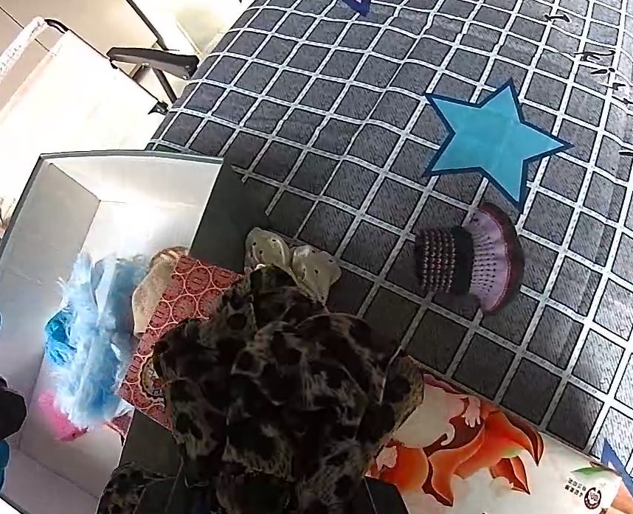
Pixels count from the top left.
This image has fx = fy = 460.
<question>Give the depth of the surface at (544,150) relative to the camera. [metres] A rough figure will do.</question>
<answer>0.34 m.</answer>
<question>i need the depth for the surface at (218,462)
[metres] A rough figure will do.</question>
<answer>0.08 m.</answer>
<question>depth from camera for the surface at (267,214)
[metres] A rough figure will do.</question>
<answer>0.39 m.</answer>
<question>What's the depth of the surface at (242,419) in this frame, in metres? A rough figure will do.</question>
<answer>0.08 m.</answer>
